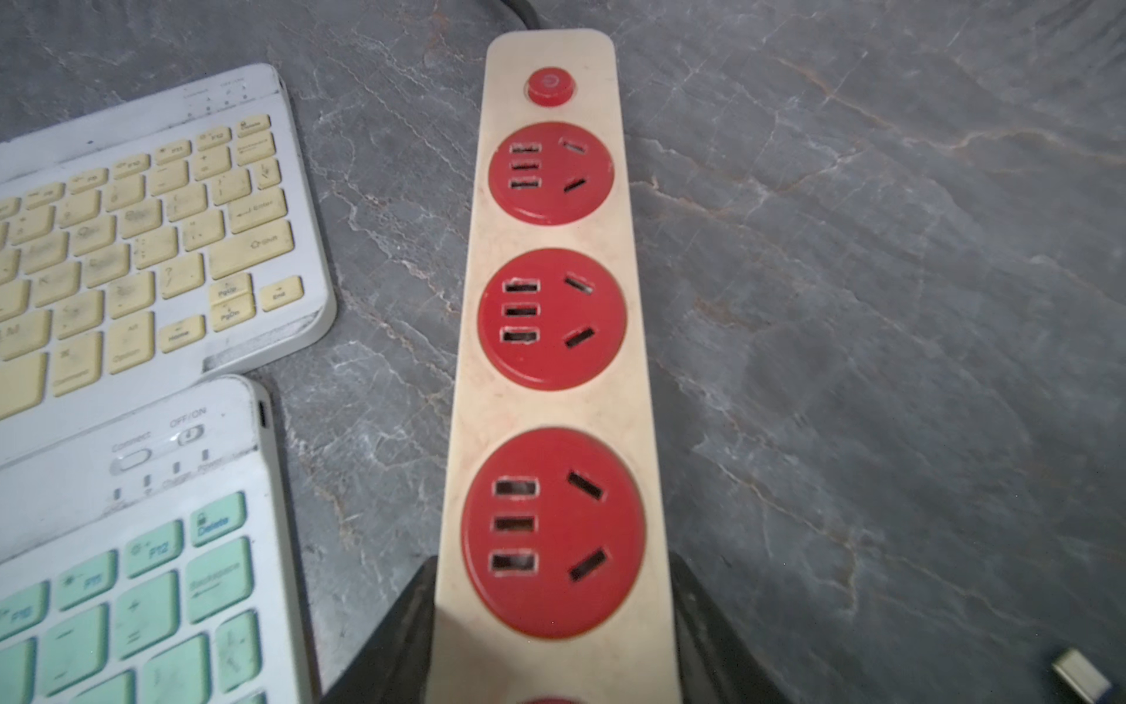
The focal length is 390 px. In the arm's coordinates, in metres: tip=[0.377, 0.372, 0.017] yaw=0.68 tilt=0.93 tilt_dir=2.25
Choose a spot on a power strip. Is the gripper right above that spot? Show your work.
Power strip: at (548, 244)
Going straight down, the gripper lands at: (553, 575)
Error right in the picture ≈ -0.003 m
Error up in the picture ≈ 0.074 m
Picture right, in the arm's axes = (cos(yaw), sin(yaw)) = (cos(0.68), sin(0.68)) = (0.778, 0.629)
Picture up, in the arm's axes = (-sin(yaw), cos(yaw)) = (-0.629, 0.778)
Move = error right × picture right + error up × picture up = -0.003 × (0.778, 0.629) + 0.074 × (-0.629, 0.778) = (-0.049, 0.056) m
Target = tip + move = (0.377, 0.372) + (-0.049, 0.056) = (0.328, 0.428) m
Distance to move = √((-0.049)² + 0.056²) = 0.074 m
Lined up (within 0.02 m)? 0.074 ≥ 0.02, so no
